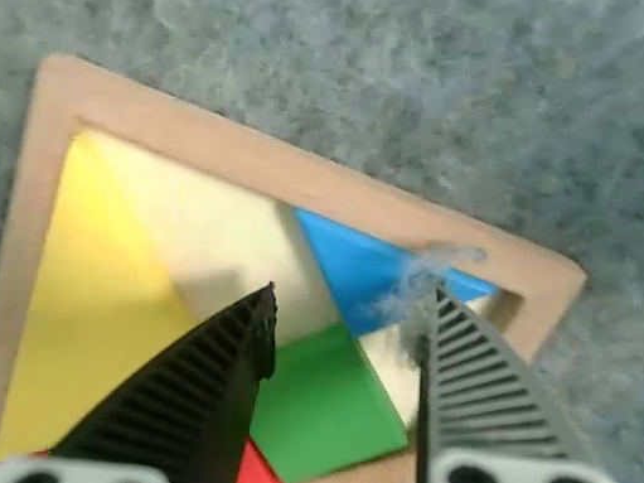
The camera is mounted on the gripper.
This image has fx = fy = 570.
(1) Depth to the green square at (322, 409), please. [centimetres] Return JSON.
Solution: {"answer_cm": 14.1}
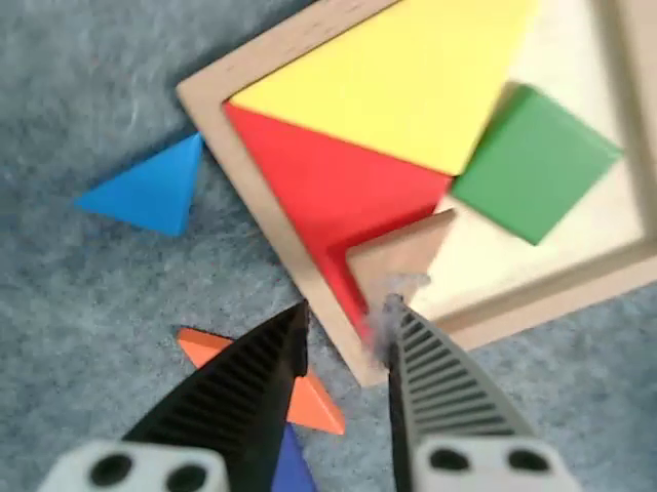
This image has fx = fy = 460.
(2) Depth to the orange triangle at (308, 403), please. [centimetres] Return JSON.
Solution: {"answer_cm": 17.8}
